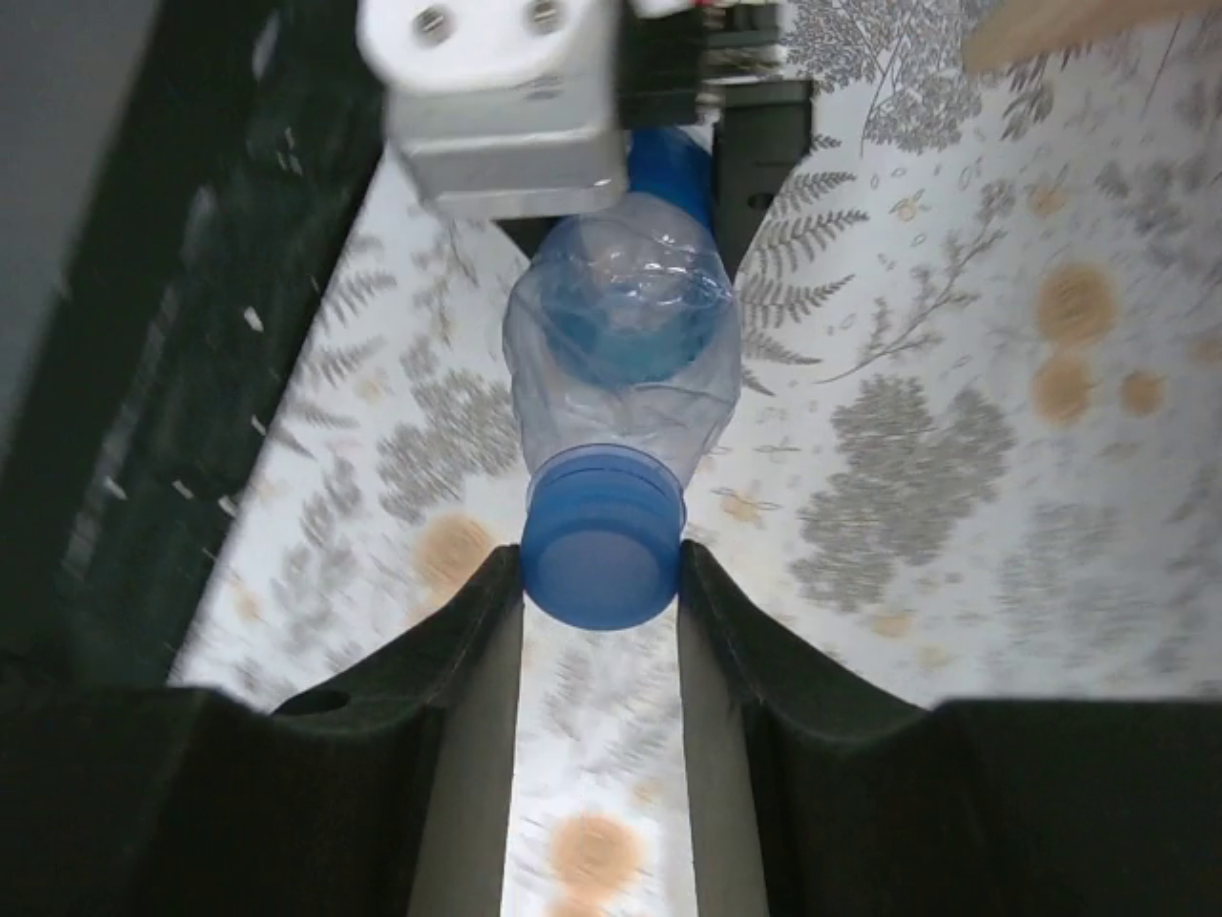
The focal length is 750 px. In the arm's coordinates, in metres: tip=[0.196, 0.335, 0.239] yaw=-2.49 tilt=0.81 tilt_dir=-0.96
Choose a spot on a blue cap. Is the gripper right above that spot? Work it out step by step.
Blue cap: pixel (604, 520)
Going straight down, the gripper lands at: (604, 563)
Error right in the picture ≈ -0.001 m
Error up in the picture ≈ 0.011 m
Picture right, in the arm's axes = (cos(yaw), sin(yaw)) = (cos(-2.49), sin(-2.49)) = (-0.795, -0.606)
Picture up, in the arm's axes = (-sin(yaw), cos(yaw)) = (0.606, -0.795)
Move = error right * picture right + error up * picture up = -0.001 * (-0.795, -0.606) + 0.011 * (0.606, -0.795) = (0.007, -0.008) m
Goal = tip + move = (0.196, 0.335) + (0.007, -0.008) = (0.203, 0.327) m
Distance to move = sqrt(0.007^2 + (-0.008)^2) = 0.011 m
Lined up (within 0.02 m)? 0.011 < 0.02, so yes
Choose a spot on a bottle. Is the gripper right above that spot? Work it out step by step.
Bottle: pixel (621, 316)
Going straight down, the gripper lands at: (604, 563)
Error right in the picture ≈ 0.005 m
Error up in the picture ≈ 0.055 m
Picture right, in the arm's axes = (cos(yaw), sin(yaw)) = (cos(-2.49), sin(-2.49)) = (-0.795, -0.606)
Picture up, in the arm's axes = (-sin(yaw), cos(yaw)) = (0.606, -0.795)
Move = error right * picture right + error up * picture up = 0.005 * (-0.795, -0.606) + 0.055 * (0.606, -0.795) = (0.029, -0.047) m
Goal = tip + move = (0.196, 0.335) + (0.029, -0.047) = (0.225, 0.288) m
Distance to move = sqrt(0.029^2 + (-0.047)^2) = 0.055 m
Lined up (within 0.02 m)? 0.055 >= 0.02, so no
